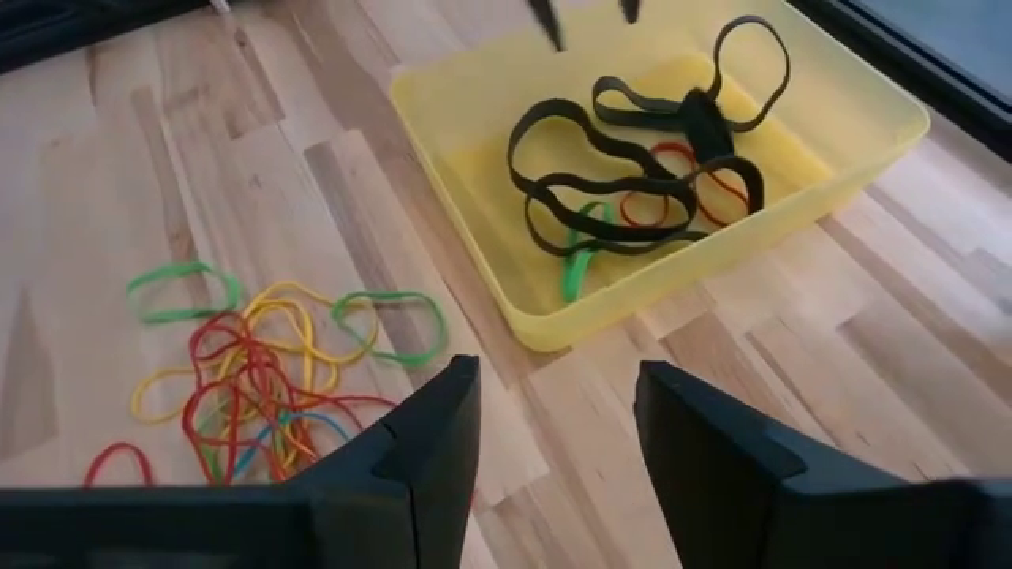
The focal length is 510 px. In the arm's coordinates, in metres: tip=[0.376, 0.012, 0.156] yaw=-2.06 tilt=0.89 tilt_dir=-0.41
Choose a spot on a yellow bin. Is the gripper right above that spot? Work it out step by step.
Yellow bin: at (845, 124)
Where the gripper would land: (571, 490)
Offset right in the picture: about 0.185 m
Offset up in the picture: about 0.213 m
Picture right, in the arm's axes = (cos(yaw), sin(yaw)) = (cos(-2.06), sin(-2.06)) = (-0.470, -0.883)
Picture up, in the arm's axes = (-sin(yaw), cos(yaw)) = (0.883, -0.470)
Move = offset right * picture right + offset up * picture up = 0.185 * (-0.470, -0.883) + 0.213 * (0.883, -0.470) = (0.101, -0.263) m
Target = tip + move = (0.376, 0.012) + (0.101, -0.263) = (0.477, -0.251) m
Length of the move = sqrt(0.101^2 + (-0.263)^2) = 0.282 m
Lined up (within 0.02 m)? 0.282 >= 0.02, so no
